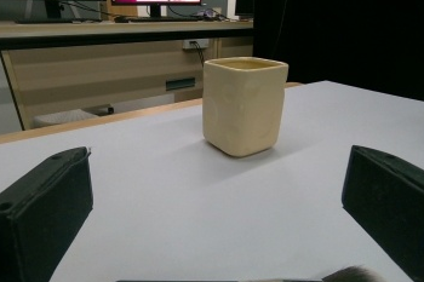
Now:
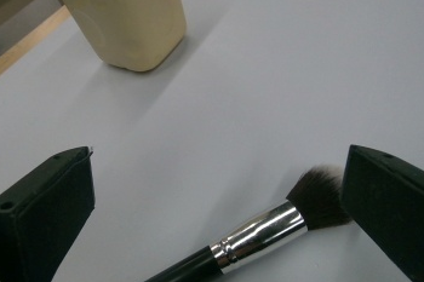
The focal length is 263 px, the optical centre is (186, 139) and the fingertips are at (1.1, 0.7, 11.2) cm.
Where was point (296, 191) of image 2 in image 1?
[332, 277]
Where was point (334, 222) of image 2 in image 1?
out of view
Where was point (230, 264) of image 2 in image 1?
out of view
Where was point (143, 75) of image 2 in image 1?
[229, 158]
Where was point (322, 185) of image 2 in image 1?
[357, 277]
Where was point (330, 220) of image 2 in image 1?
out of view
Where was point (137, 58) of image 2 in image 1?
[231, 143]
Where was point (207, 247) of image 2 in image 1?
out of view
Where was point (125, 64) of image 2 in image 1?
[220, 144]
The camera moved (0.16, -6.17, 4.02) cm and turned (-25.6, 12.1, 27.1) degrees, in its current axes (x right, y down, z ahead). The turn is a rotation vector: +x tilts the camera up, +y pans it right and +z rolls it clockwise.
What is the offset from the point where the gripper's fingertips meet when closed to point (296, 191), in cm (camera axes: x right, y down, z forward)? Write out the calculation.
Match in image 1: (332, 277)
Lens distortion: small
With the camera's turn undone = (332, 277) rotated by (25.6, -12.1, -27.1) degrees = (274, 91)
Parallax in y = 91 − 191 = -100 px
Pixels from centre = 91 − 139 = -48 px
Depth = (focal length × move down − pixels from centre × move ahead) ÷ parallax = (263 × (-6.17) − (-48) × 4.02) ÷ (-100) = (-1622.71 − (-192.96)) ÷ (-100) = -1429.75 ÷ (-100) = 14.3 cm
Right of the camera = (x − centre x) × depth ÷ focal length = (296 − 186) × 14.3 ÷ 263 = 6.0 cm
Down from the camera = (y − centre y) × depth ÷ focal length = (191 − 139) × 14.3 ÷ 263 = 2.8 cm
Offset = (right, down, depth) − fingertips = (6.0, 2.8, 14.3) − (1.1, 0.7, 11.2) = (4.9, 2.1, 3.1) cm
Between the fingers? no
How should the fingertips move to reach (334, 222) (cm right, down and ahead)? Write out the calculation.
Match in image 1: out of view, so can't triangulate
Estimated depth ≈ 13.2 cm
Right of the camera = (x − centre x) × depth ÷ focal length = (334 − 186) × 13.2 ÷ 263 = 7.4 cm
Down from the camera = (y − centre y) × depth ÷ focal length = (222 − 139) × 13.2 ÷ 263 = 4.2 cm
Offset = (right, down, depth) − fingertips = (7.4, 4.2, 13.2) − (1.1, 0.7, 11.2) = (6.3, 3.5, 2.0) cm
Between the fingers? no
